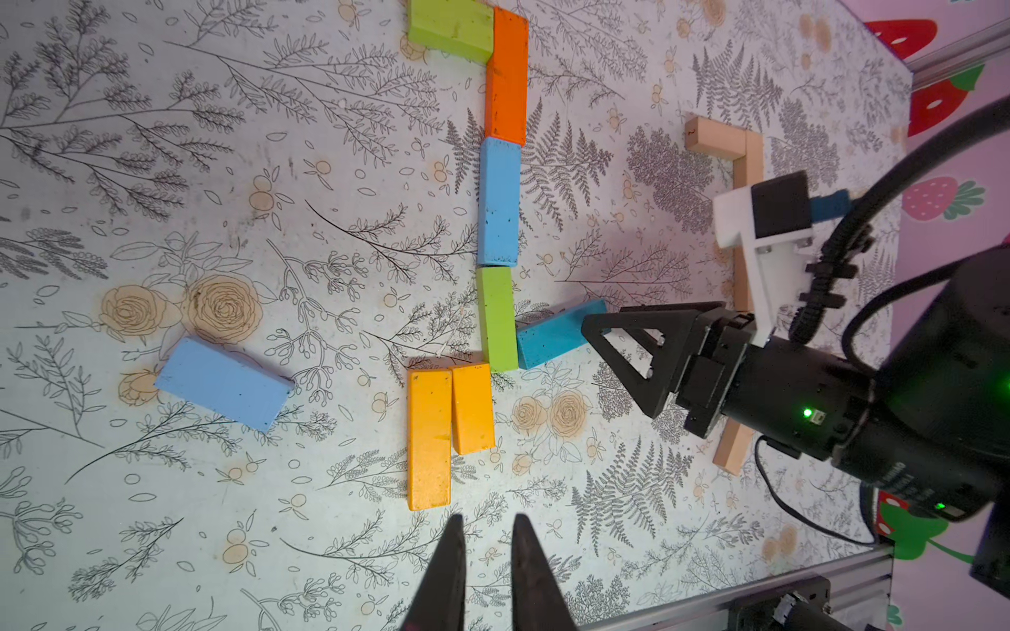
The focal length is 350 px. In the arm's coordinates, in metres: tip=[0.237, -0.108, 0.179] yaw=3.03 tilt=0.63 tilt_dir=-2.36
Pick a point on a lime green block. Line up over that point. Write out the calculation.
Lime green block: at (450, 24)
Spot straight below the gripper: (393, 406)
Offset right in the image ≈ 0.035 m
Offset up in the image ≈ 0.248 m
Image right, in the arm's axes = (cos(yaw), sin(yaw)) = (cos(3.03), sin(3.03)) = (-0.994, 0.111)
Image up, in the arm's axes = (-sin(yaw), cos(yaw)) = (-0.111, -0.994)
Move = offset right · image right + offset up · image up = 0.035 · (-0.994, 0.111) + 0.248 · (-0.111, -0.994) = (-0.062, -0.243) m
Goal = tip + move = (0.237, -0.108) + (-0.062, -0.243) = (0.175, -0.351) m
Length of the move = √((-0.062)² + (-0.243)²) = 0.251 m
Lined up before moving (within 0.02 m)? 0.251 ≥ 0.02, so no
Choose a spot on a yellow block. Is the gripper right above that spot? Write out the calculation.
Yellow block: at (429, 384)
Spot straight below the gripper: (393, 406)
Offset right in the image ≈ 0.021 m
Offset up in the image ≈ 0.015 m
Image right, in the arm's axes = (cos(yaw), sin(yaw)) = (cos(3.03), sin(3.03)) = (-0.994, 0.111)
Image up, in the arm's axes = (-sin(yaw), cos(yaw)) = (-0.111, -0.994)
Move = offset right · image right + offset up · image up = 0.021 · (-0.994, 0.111) + 0.015 · (-0.111, -0.994) = (-0.023, -0.013) m
Goal = tip + move = (0.237, -0.108) + (-0.023, -0.013) = (0.214, -0.121) m
Length of the move = √((-0.023)² + (-0.013)²) = 0.026 m
Lined up (within 0.02 m)? 0.026 ≥ 0.02, so no
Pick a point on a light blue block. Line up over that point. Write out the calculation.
Light blue block: at (548, 338)
Spot straight below the gripper: (393, 406)
Offset right in the image ≈ 0.118 m
Offset up in the image ≈ 0.044 m
Image right, in the arm's axes = (cos(yaw), sin(yaw)) = (cos(3.03), sin(3.03)) = (-0.994, 0.111)
Image up, in the arm's axes = (-sin(yaw), cos(yaw)) = (-0.111, -0.994)
Move = offset right · image right + offset up · image up = 0.118 · (-0.994, 0.111) + 0.044 · (-0.111, -0.994) = (-0.122, -0.031) m
Goal = tip + move = (0.237, -0.108) + (-0.122, -0.031) = (0.115, -0.139) m
Length of the move = √((-0.122)² + (-0.031)²) = 0.126 m
Lined up before moving (within 0.02 m)? 0.126 ≥ 0.02, so no
